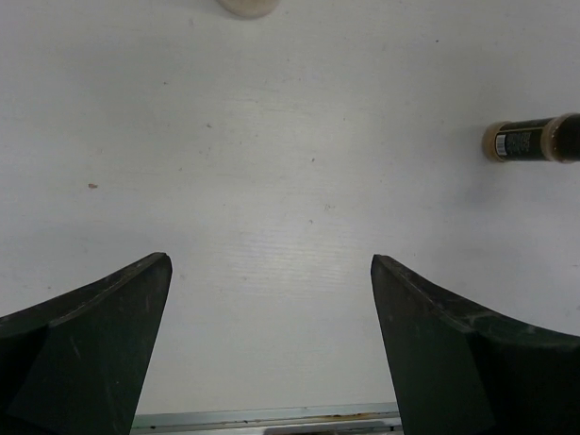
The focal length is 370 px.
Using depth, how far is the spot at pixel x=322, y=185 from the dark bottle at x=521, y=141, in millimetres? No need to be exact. 177 millimetres
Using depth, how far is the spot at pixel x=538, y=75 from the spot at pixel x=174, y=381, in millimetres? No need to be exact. 459 millimetres
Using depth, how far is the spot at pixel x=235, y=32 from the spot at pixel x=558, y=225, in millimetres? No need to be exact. 384 millimetres
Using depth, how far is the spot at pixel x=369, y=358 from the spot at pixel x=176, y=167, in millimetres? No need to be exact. 263 millimetres
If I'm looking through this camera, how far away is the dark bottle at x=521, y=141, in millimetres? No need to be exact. 324 millimetres
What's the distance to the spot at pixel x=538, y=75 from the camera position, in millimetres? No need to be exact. 369 millimetres
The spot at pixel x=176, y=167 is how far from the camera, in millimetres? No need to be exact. 308 millimetres
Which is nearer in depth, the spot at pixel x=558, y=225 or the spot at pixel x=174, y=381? the spot at pixel x=174, y=381
